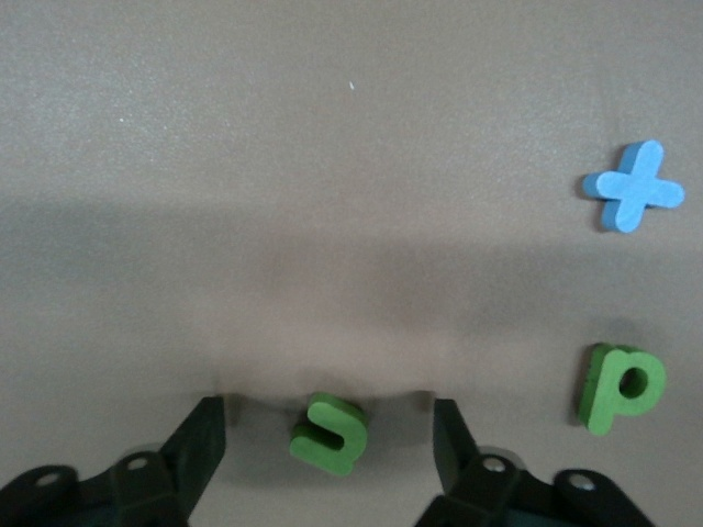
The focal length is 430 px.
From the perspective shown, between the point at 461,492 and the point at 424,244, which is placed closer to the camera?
the point at 461,492

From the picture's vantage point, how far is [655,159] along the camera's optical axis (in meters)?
0.136

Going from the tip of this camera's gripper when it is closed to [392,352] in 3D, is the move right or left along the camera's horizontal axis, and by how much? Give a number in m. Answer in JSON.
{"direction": "right", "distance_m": 0.024}

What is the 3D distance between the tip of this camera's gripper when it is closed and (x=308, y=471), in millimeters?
17

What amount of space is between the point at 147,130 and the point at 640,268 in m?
0.174

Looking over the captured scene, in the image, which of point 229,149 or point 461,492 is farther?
point 229,149

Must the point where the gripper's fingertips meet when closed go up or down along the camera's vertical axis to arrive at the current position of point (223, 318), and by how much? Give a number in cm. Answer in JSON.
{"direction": "up", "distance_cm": 4.5}

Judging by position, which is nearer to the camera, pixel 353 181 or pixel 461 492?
pixel 461 492

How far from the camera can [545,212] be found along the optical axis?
14.5 cm

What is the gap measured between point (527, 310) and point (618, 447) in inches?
2.62

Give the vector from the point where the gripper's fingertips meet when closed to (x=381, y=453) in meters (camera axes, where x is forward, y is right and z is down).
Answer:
(-0.007, 0.020, 0.007)

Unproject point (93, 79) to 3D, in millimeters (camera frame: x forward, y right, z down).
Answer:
(133, -82, -60)

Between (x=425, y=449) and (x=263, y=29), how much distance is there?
0.508 ft

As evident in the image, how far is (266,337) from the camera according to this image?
0.149 meters

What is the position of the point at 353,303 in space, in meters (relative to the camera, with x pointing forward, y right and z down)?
(0.148, -0.001, 0.012)

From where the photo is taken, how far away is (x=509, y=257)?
0.481 ft

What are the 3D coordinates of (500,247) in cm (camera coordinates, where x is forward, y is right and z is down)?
(14.6, 5.0, -0.7)

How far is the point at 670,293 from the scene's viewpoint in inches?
5.93

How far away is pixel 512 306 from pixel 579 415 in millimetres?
49

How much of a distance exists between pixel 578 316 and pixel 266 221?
0.375ft

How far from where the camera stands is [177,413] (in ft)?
0.499

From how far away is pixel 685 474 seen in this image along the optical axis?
162 mm

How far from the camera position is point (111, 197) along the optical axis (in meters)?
0.139

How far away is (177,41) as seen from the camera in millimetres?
132
